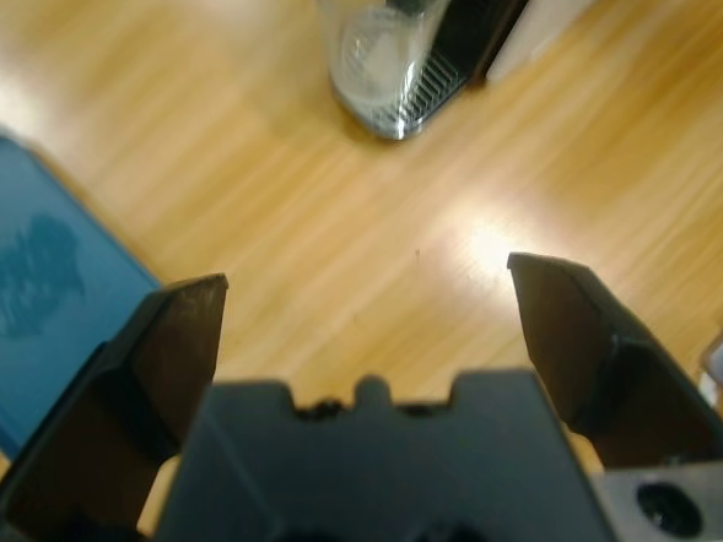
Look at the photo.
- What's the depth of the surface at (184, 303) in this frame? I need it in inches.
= 4
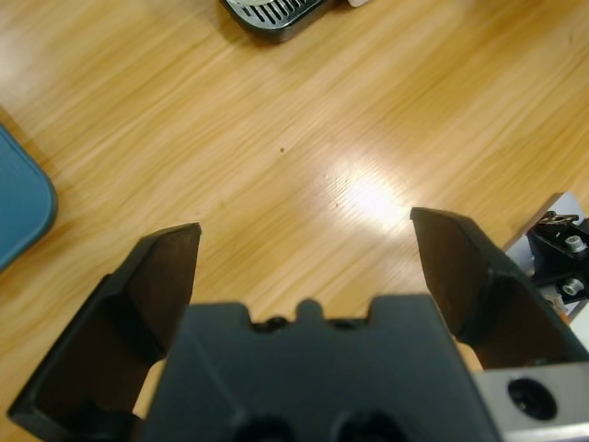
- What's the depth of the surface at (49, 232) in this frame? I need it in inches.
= 8
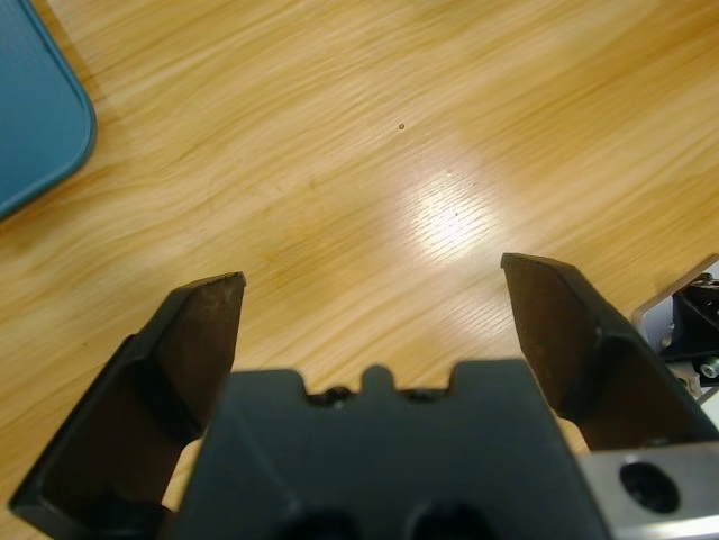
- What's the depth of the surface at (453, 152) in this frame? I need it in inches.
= 9
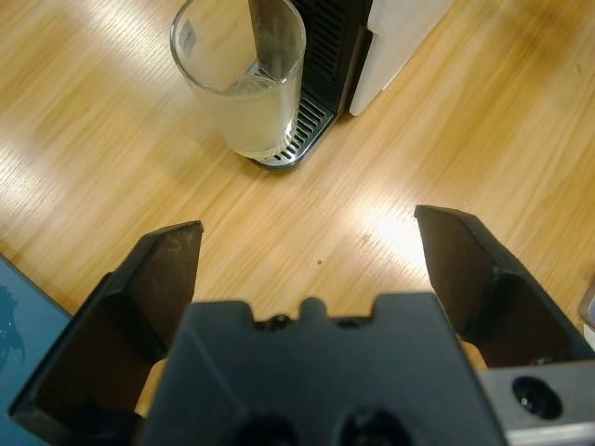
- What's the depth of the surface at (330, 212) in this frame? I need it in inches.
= 10
